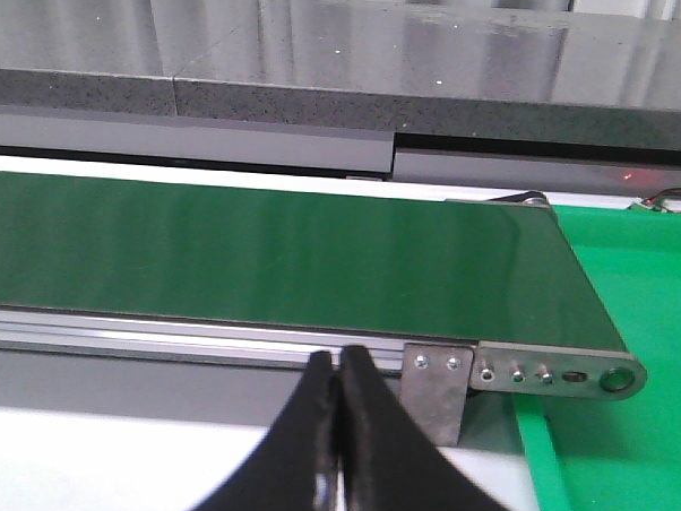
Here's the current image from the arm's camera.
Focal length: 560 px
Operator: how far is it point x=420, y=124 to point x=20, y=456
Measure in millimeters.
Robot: 418 mm.
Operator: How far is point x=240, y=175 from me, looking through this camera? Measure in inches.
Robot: 22.9 in.
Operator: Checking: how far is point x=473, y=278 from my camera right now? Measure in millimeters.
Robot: 316 mm.
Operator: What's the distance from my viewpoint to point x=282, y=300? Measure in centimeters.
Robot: 29.1 cm.
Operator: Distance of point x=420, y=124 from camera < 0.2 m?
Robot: Nope.
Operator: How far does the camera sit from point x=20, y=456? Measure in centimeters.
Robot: 28.8 cm.
